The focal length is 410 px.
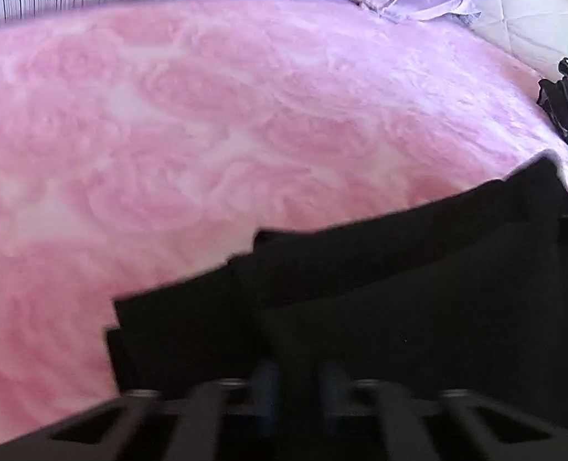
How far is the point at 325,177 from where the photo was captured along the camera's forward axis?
0.310 metres

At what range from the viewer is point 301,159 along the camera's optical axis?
12.62 inches

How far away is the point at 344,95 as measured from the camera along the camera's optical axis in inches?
17.00

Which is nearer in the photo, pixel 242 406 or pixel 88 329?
pixel 242 406

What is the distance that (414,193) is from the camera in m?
0.326

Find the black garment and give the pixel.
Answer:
(448, 299)

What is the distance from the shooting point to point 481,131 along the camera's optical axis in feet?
1.552

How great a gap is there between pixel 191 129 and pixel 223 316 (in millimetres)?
196

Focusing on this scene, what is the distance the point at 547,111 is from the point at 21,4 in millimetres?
883

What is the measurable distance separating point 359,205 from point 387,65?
349 mm

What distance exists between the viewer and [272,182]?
11.46 inches

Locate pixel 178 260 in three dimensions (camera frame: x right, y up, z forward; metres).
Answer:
(-0.058, -0.015, 0.222)

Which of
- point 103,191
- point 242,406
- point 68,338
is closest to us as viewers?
point 242,406

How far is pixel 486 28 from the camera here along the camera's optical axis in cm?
96.7

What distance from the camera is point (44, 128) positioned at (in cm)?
28.2

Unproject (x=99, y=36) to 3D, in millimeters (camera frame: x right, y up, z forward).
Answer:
(-220, 238, 425)

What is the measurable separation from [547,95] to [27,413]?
866 millimetres

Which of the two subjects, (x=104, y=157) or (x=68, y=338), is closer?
(x=68, y=338)
